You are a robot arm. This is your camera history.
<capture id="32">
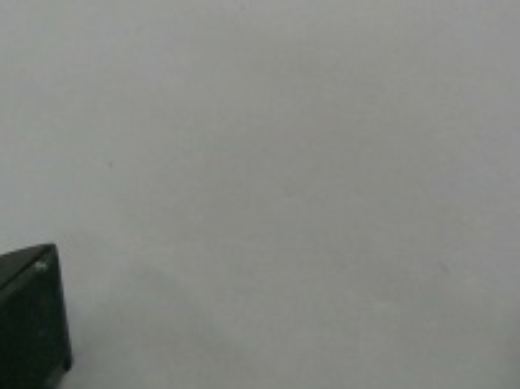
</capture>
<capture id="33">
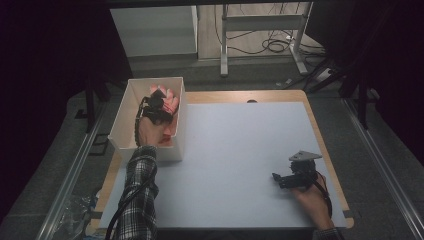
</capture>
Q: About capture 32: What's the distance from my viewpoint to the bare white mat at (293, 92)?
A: 13.0cm
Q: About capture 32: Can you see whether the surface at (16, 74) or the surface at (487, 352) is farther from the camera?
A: The surface at (16, 74)
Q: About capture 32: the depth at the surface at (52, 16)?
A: 14.4cm
